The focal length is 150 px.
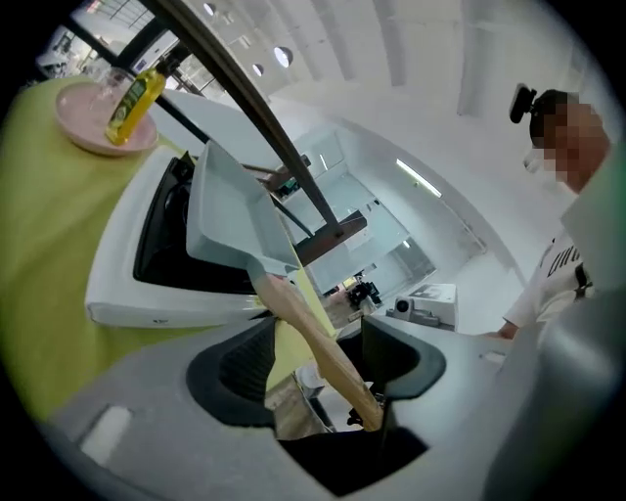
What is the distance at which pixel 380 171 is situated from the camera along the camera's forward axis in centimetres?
332.4

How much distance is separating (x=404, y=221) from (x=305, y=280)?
3.322 meters

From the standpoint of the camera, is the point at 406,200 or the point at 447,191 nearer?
the point at 447,191

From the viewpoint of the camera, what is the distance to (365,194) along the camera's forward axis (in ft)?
12.319

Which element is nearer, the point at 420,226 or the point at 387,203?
the point at 420,226

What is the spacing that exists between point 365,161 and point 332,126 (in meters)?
1.302

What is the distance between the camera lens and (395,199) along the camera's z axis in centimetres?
323.6

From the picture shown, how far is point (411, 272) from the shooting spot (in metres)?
5.597

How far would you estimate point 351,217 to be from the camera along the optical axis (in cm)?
143.7

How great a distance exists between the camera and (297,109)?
3.155 m

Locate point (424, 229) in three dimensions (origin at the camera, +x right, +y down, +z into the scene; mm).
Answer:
(2363, -311, 2816)

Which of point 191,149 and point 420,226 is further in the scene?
point 420,226

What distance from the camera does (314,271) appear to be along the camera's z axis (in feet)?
11.949

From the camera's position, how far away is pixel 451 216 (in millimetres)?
2361

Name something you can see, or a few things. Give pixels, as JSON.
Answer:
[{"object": "handle", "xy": [314, 333]}]

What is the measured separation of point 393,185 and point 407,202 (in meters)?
0.523

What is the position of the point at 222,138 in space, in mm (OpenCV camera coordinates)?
(-1139, -1280, 1387)

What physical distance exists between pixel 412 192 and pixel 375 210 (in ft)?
3.242
